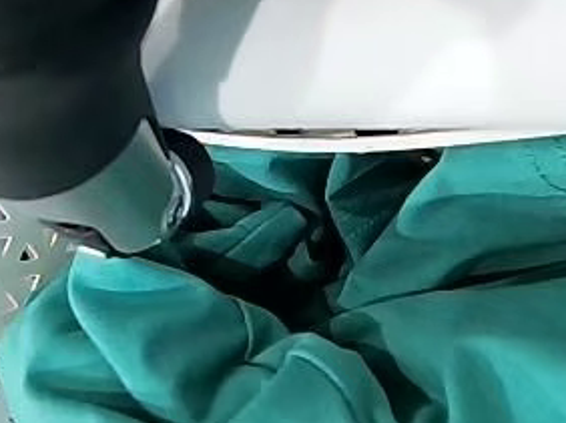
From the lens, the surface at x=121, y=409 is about 15.2 centimetres away.
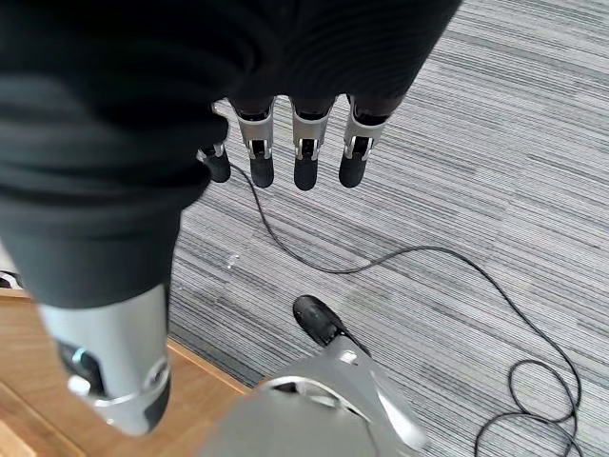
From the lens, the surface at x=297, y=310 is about 56.4 centimetres away.
